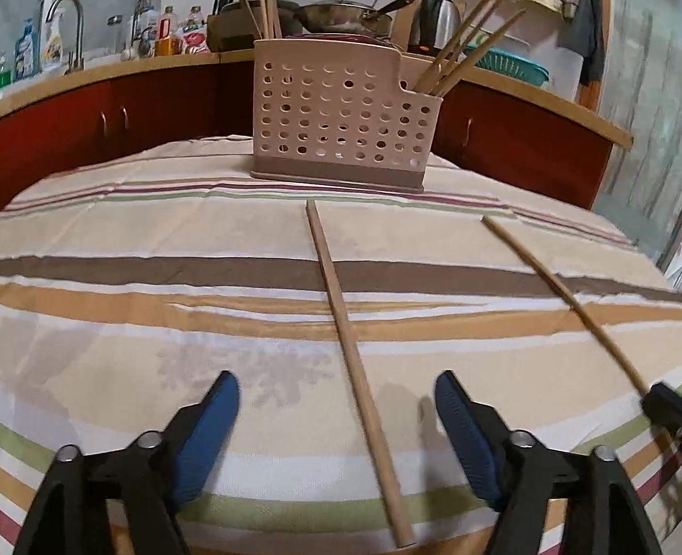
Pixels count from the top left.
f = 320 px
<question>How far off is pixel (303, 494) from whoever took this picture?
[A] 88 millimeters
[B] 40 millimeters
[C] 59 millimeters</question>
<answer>[A]</answer>
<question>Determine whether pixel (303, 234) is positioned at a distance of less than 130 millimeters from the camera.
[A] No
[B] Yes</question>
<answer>[A]</answer>
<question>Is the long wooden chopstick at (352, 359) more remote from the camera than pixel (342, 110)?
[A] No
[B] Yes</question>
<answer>[A]</answer>
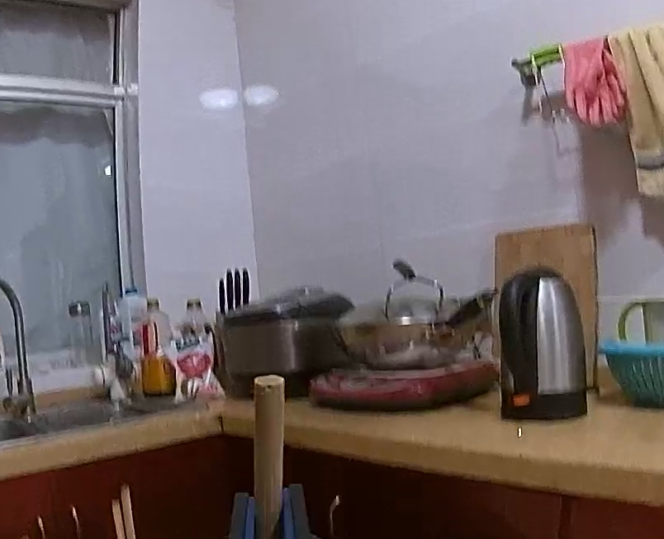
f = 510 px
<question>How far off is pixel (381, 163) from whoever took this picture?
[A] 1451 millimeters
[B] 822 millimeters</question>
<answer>[A]</answer>
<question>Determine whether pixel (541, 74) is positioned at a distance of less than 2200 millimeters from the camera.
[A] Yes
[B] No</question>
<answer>[A]</answer>
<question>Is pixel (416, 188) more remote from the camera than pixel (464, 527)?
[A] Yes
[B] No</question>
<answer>[A]</answer>
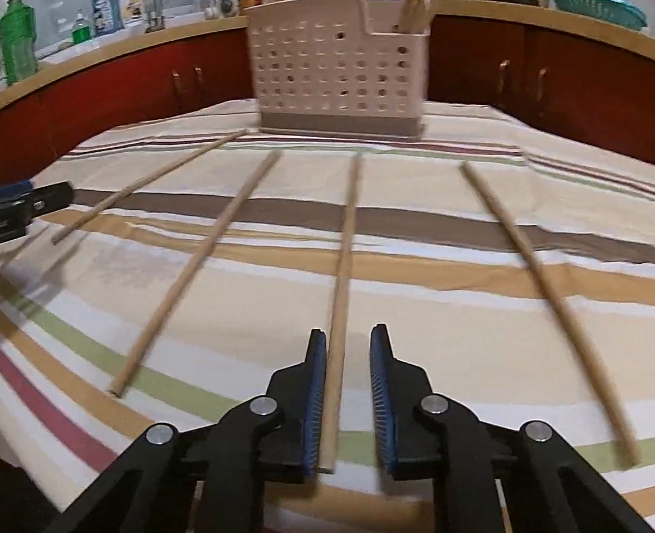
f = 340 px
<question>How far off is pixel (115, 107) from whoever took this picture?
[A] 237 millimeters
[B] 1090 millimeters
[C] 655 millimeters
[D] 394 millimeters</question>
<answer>[C]</answer>
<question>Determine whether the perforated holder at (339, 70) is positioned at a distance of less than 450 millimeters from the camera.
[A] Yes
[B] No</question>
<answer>[A]</answer>
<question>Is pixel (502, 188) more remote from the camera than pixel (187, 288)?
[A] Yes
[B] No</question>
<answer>[A]</answer>
